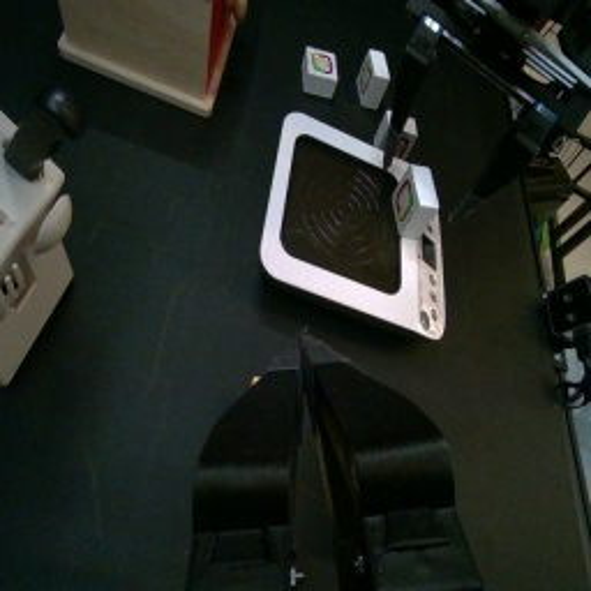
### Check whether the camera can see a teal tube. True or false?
false

